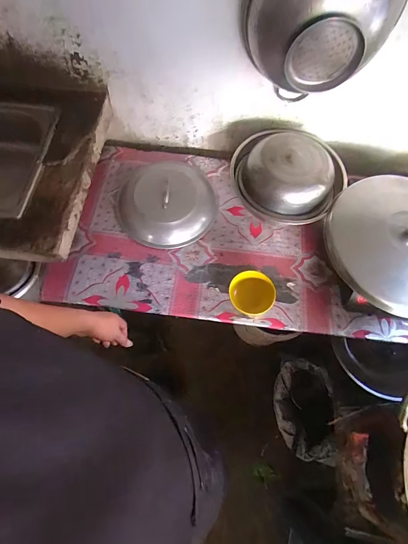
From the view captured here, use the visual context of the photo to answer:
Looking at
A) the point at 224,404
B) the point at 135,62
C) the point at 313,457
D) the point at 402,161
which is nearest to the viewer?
the point at 135,62

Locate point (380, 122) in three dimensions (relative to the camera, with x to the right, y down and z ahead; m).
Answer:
(0.500, -0.425, 0.845)

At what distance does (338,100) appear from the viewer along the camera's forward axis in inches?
31.50

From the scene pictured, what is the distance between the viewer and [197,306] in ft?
2.51

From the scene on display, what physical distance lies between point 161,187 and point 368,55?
1.865ft

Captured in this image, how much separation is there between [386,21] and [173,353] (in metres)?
1.39

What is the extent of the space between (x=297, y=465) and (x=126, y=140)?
1.38 metres

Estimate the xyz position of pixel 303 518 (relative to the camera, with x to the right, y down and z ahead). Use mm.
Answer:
(366, 906, 1098)

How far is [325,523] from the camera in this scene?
3.439 ft

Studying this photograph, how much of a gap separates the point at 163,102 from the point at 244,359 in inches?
44.66

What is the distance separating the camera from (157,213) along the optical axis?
0.83 m

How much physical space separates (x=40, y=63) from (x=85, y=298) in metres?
0.63

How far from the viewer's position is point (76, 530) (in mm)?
197

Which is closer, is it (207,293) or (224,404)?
(207,293)

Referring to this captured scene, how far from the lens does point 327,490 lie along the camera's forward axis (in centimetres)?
109.5

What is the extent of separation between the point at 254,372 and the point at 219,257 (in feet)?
2.63

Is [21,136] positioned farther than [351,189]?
Yes

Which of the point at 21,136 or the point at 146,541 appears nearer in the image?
the point at 146,541

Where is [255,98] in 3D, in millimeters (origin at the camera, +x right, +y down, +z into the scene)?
(144, -483, 829)

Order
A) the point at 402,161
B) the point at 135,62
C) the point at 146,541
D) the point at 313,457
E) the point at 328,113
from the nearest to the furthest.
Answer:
the point at 146,541 < the point at 135,62 < the point at 328,113 < the point at 402,161 < the point at 313,457

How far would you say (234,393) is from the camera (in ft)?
4.65

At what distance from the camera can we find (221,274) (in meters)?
0.81

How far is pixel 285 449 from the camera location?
4.050ft
